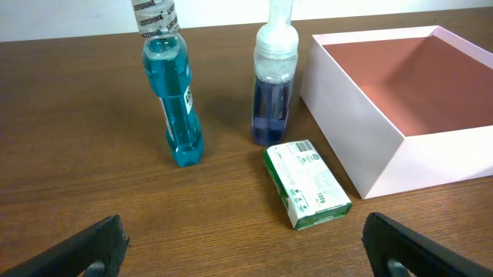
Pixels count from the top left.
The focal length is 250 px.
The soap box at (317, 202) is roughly 2.2 in across.
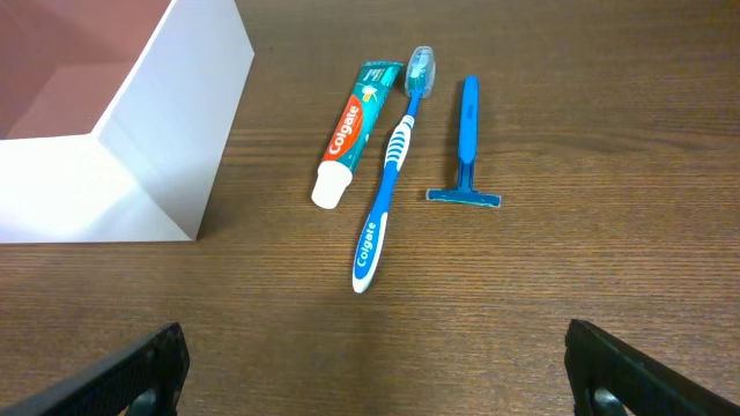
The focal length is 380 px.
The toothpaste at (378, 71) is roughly 0.8 in across.
